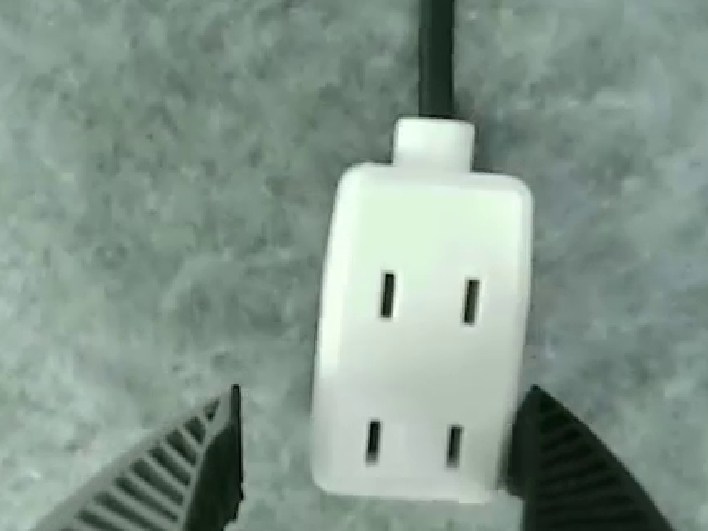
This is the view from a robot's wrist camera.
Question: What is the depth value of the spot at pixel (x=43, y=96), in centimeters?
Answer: 10.8

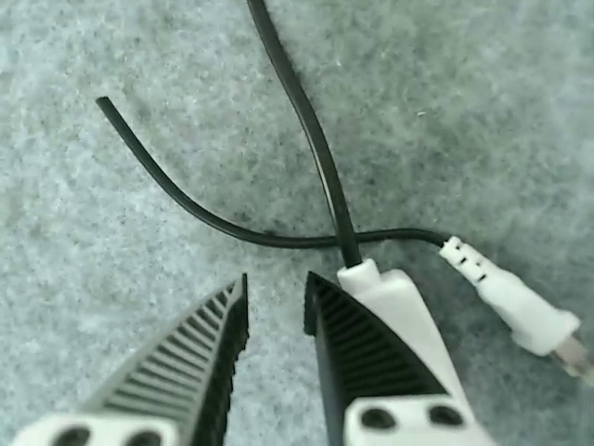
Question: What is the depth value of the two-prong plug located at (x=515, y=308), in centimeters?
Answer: 10.8

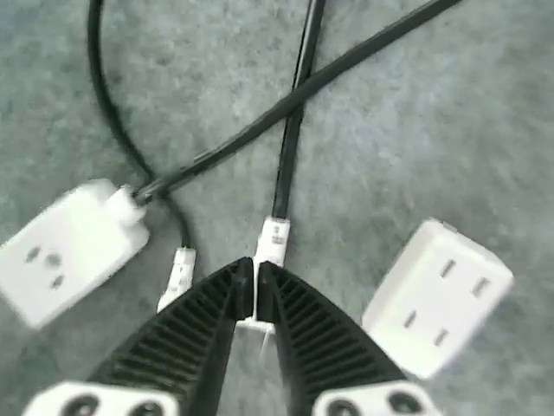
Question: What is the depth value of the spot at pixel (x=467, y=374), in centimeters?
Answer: 16.4

